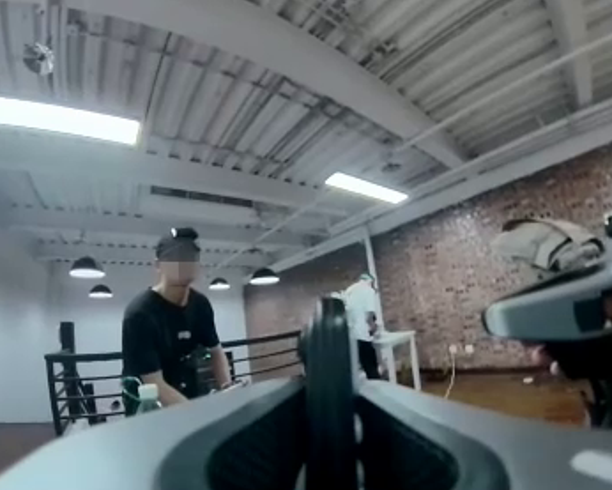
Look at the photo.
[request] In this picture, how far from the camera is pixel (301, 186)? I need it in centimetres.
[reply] Around 377 cm.
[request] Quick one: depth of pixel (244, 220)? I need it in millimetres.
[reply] Around 3911 mm.
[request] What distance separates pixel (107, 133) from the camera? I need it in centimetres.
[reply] Around 138 cm.
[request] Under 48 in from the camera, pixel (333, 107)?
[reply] No.
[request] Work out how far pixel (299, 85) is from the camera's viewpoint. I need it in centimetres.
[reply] Around 203 cm.
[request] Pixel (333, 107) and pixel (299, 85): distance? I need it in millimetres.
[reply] Around 416 mm.
